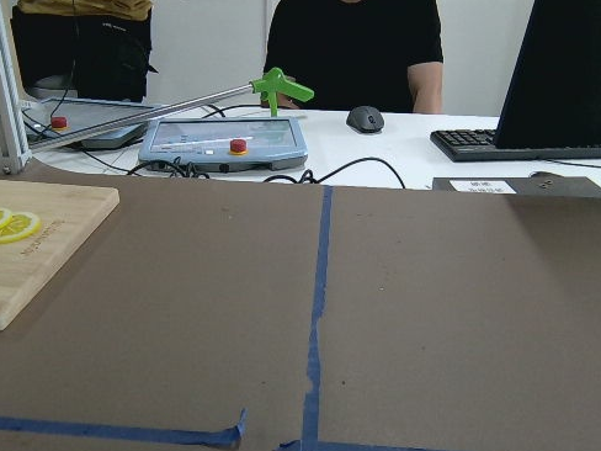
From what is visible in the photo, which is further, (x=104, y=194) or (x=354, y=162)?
(x=354, y=162)

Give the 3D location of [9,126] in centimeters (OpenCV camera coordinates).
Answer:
(-33.7, -11.5, 65.3)

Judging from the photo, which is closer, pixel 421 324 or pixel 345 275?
pixel 421 324

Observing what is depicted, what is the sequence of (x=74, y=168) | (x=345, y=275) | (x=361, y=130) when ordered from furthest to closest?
(x=361, y=130) → (x=74, y=168) → (x=345, y=275)

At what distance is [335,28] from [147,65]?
0.552m

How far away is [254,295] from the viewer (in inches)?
19.01

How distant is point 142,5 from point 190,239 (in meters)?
1.383

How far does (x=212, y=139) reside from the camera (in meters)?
1.059

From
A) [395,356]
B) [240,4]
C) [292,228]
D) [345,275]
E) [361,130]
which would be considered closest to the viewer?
[395,356]

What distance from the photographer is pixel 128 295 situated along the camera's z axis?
47.7 centimetres

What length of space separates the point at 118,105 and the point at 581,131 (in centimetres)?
91.7

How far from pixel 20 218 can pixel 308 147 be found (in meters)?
0.661

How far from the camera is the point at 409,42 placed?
150.4 centimetres

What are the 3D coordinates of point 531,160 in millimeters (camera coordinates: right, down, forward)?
(436, -122, 1085)

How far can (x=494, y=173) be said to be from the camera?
1.021 meters

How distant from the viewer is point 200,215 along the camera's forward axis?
2.019 ft

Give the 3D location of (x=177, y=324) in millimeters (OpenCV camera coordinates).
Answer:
(-96, 78, 443)

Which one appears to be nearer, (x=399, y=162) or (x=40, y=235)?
(x=40, y=235)

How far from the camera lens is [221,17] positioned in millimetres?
2441

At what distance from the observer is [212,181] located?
2.278ft

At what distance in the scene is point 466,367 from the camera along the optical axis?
0.410m

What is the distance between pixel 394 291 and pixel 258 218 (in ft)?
0.602

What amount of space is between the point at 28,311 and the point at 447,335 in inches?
13.10
